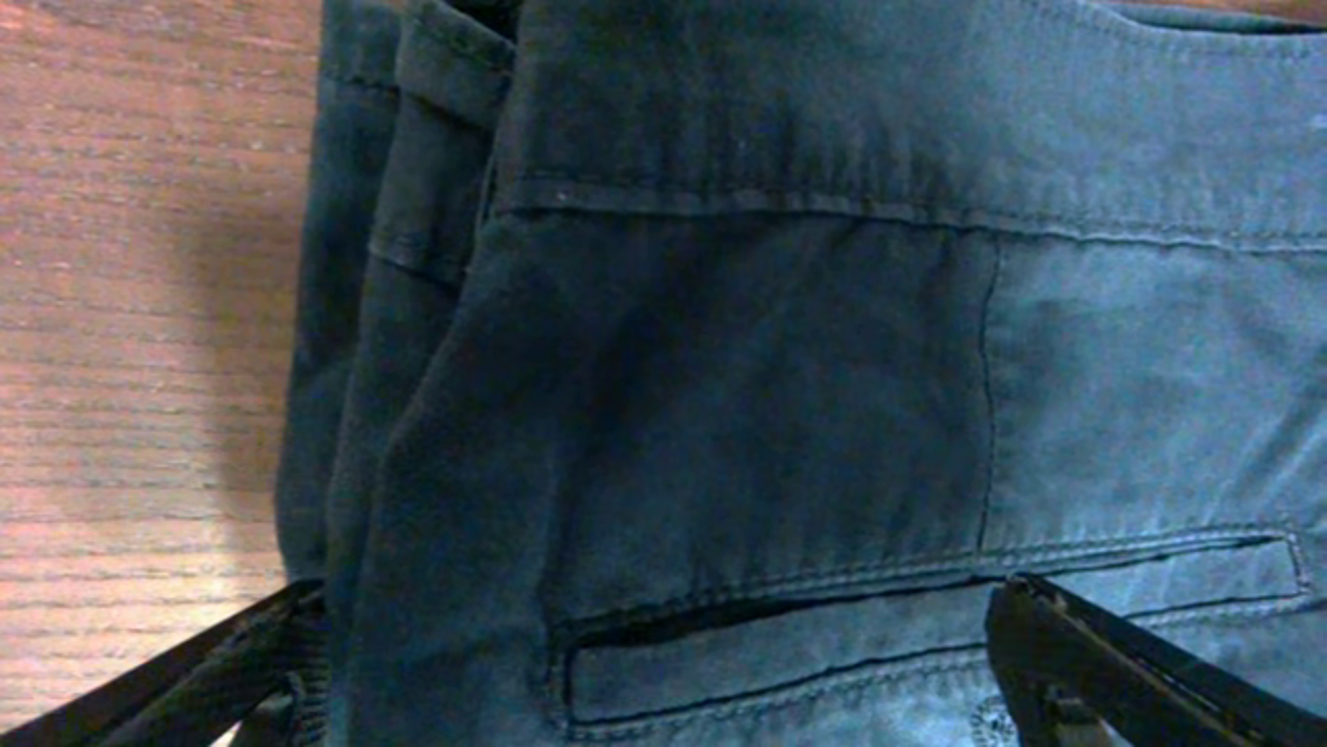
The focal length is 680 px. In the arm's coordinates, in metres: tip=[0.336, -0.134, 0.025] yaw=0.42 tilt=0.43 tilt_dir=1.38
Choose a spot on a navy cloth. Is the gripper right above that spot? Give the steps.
Navy cloth: at (813, 291)
Spot straight below the gripper: (626, 553)
Error right in the image: about 0.038 m
Error up in the image: about 0.046 m
Image right, in the arm's axes = (cos(yaw), sin(yaw)) = (cos(0.42), sin(0.42)) = (0.913, 0.408)
Image up, in the arm's axes = (-sin(yaw), cos(yaw)) = (-0.408, 0.913)
Move = error right * image right + error up * image up = 0.038 * (0.913, 0.408) + 0.046 * (-0.408, 0.913) = (0.016, 0.058) m
New position = tip + move = (0.336, -0.134) + (0.016, 0.058) = (0.352, -0.076) m
Distance to move = sqrt(0.016^2 + 0.058^2) = 0.060 m
Lined up (within 0.02 m)? 0.060 >= 0.02, so no
